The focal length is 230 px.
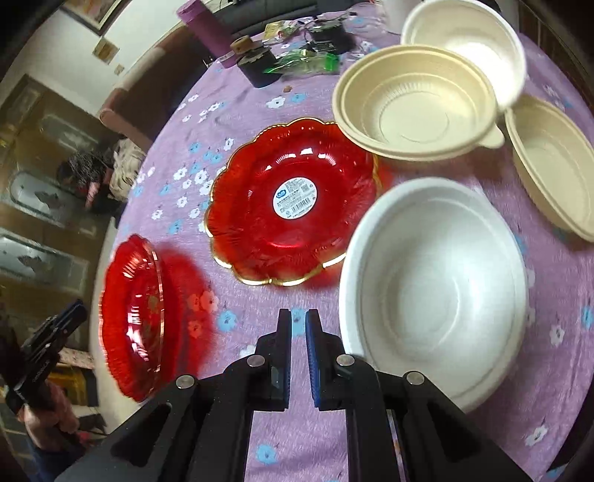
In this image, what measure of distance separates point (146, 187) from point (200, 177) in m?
0.154

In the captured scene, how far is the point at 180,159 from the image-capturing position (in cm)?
32.7

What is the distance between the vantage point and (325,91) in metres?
0.240

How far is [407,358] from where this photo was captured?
0.399 ft

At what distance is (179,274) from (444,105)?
34.8 centimetres

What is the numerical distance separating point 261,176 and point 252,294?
122mm

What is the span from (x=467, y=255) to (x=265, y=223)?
17.3cm

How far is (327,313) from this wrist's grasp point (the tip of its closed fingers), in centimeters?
5.5

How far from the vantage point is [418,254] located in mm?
135

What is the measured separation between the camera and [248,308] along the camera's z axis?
0.678ft

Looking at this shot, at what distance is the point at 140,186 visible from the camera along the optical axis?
0.360 m

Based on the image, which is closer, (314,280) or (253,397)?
(253,397)

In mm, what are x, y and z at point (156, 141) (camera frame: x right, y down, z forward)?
(-302, -252, 393)

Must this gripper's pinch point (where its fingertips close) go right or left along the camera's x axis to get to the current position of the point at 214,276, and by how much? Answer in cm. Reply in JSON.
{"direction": "left", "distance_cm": 8.5}

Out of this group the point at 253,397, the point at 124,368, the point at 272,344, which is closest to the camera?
the point at 253,397

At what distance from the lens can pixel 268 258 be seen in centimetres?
19.2

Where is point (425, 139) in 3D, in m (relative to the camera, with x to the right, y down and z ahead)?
(0.122, -0.107, 0.165)

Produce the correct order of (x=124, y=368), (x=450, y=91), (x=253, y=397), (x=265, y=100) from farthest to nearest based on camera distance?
(x=265, y=100) > (x=124, y=368) > (x=450, y=91) > (x=253, y=397)

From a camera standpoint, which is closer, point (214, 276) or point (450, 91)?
point (450, 91)

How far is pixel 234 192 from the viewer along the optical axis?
224mm

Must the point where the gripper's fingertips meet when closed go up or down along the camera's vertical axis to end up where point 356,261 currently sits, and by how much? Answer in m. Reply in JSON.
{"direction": "up", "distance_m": 0.034}

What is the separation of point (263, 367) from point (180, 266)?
0.223m

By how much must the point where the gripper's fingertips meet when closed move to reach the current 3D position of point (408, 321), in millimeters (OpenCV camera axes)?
(76, 7, 4)

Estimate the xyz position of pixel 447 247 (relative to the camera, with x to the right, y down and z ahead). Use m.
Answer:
(0.104, -0.005, 0.128)

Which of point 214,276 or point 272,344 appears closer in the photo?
point 272,344

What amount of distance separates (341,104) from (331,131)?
0.040 meters

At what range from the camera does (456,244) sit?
12.4 cm
